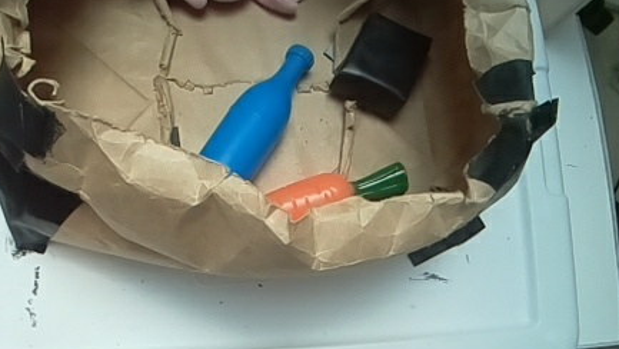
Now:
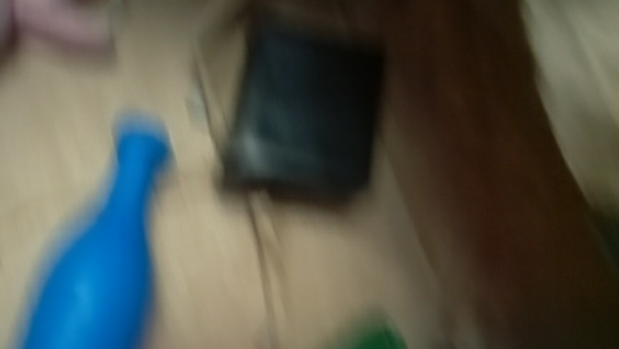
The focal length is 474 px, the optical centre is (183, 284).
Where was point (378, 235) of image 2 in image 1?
[408, 138]
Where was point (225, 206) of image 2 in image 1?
[331, 104]
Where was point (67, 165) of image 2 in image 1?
[257, 65]
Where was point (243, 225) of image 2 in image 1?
[338, 115]
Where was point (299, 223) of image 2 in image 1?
[368, 122]
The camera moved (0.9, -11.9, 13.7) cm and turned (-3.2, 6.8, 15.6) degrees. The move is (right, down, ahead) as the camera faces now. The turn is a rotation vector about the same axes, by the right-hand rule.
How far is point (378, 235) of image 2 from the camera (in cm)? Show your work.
Match in image 1: (408, 138)
Lens distortion: small
With the camera's turn undone = (408, 138) rotated by (3.2, -6.8, -15.6) degrees = (298, 69)
Shift in y = 69 − 235 = -166 px
Pixels from centre = 69 − 284 = -215 px
Depth = (focal length × move down − pixels from centre × move ahead) / shift = (474 × (-11.9) − (-215) × 13.7) / (-166) = (-5640.6 − (-2945.5)) / (-166) = -2695.1 / (-166) = 16.2 cm
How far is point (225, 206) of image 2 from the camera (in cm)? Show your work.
Match in image 1: (331, 104)
Lens distortion: small
With the camera's turn undone = (331, 104) rotated by (3.2, -6.8, -15.6) degrees = (218, 52)
Shift in y = 52 − 206 = -154 px
Pixels from centre = 52 − 284 = -232 px
Depth = (focal length × move down − pixels from centre × move ahead) / shift = (474 × (-11.9) − (-232) × 13.7) / (-154) = (-5640.6 − (-3178.4)) / (-154) = -2462.2 / (-154) = 16.0 cm
